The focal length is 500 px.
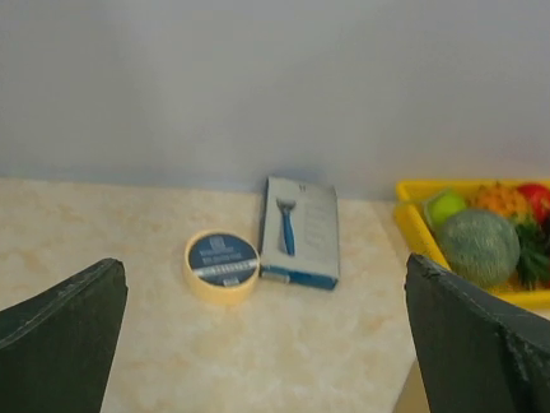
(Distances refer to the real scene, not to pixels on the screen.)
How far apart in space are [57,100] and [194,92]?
18.9cm

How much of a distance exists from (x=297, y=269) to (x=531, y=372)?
2.030ft

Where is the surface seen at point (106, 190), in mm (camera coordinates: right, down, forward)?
(-265, -25, 772)

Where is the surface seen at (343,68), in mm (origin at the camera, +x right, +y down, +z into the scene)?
(95, -194, 701)

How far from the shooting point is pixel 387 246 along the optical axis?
81.3 cm

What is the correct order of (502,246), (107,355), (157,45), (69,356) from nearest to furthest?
(69,356), (107,355), (157,45), (502,246)

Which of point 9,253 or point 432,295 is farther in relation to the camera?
point 9,253

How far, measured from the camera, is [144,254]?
27.58 inches

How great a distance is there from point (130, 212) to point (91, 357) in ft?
2.16

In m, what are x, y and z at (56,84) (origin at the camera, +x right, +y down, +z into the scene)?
(-0.296, -0.165, 0.661)

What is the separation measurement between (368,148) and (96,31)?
17.50 inches

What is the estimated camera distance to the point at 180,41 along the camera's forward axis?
641 millimetres

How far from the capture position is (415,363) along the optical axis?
0.67 meters

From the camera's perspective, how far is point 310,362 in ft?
2.09

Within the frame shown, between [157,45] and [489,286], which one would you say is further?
[489,286]

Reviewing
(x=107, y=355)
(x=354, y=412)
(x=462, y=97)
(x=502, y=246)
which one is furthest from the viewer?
(x=462, y=97)

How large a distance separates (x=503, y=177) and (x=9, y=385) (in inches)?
37.24

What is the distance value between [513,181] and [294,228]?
441 mm

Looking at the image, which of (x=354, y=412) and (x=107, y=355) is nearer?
(x=107, y=355)

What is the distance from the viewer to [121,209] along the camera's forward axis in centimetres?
75.1

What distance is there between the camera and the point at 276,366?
62.2cm

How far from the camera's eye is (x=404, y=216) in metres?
0.82

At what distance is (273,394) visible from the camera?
59.5cm
